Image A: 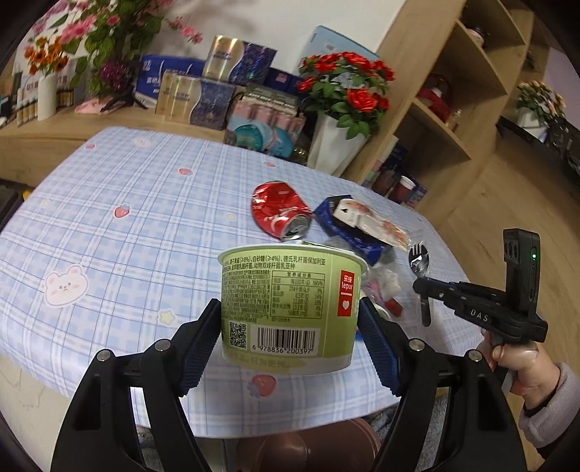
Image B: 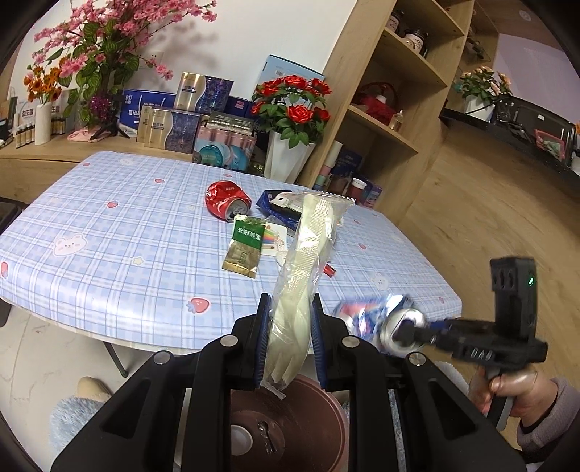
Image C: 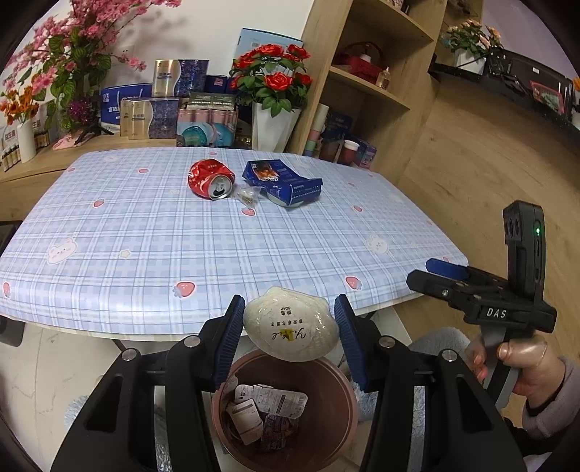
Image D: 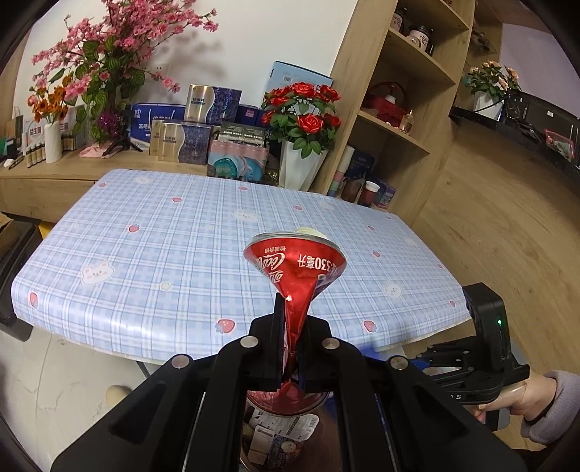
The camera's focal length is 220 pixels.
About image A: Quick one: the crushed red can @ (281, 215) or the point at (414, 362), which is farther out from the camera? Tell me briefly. Looks like the crushed red can @ (281, 215).
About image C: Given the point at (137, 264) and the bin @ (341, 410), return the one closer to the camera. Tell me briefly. I'd say the point at (137, 264).
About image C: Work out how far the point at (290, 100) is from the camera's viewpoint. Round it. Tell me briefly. I'd say 62 centimeters.
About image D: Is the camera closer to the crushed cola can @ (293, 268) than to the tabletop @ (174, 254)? Yes.
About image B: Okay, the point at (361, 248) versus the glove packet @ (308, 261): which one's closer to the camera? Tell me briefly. That would be the glove packet @ (308, 261).
